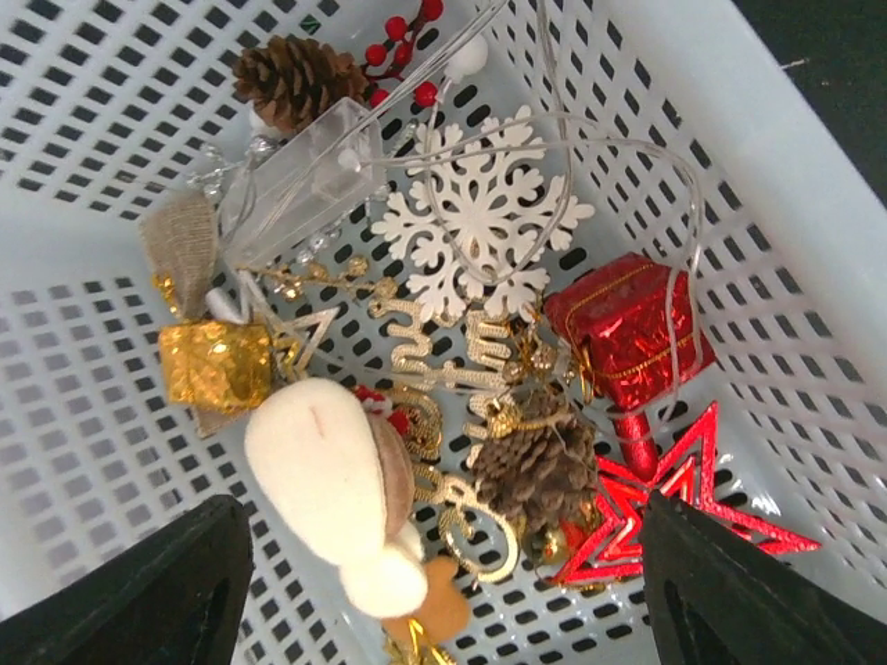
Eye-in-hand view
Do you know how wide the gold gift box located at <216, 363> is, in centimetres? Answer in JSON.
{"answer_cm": 4.1}

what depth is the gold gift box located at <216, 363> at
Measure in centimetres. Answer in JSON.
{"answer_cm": 21.0}

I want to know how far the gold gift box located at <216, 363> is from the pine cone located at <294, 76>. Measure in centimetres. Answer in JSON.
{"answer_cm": 11.1}

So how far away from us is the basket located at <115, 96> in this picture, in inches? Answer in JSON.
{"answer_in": 8.0}

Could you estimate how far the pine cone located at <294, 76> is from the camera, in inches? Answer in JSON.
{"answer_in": 7.6}

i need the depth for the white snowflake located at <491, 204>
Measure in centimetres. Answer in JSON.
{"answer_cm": 20.8}

